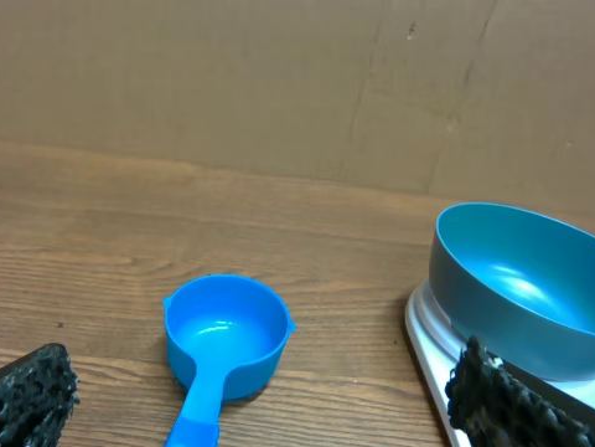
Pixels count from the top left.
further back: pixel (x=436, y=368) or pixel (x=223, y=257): pixel (x=223, y=257)
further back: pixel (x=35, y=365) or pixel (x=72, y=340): pixel (x=72, y=340)
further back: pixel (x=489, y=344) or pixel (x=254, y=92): pixel (x=254, y=92)
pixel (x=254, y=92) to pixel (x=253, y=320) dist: 0.363 metres
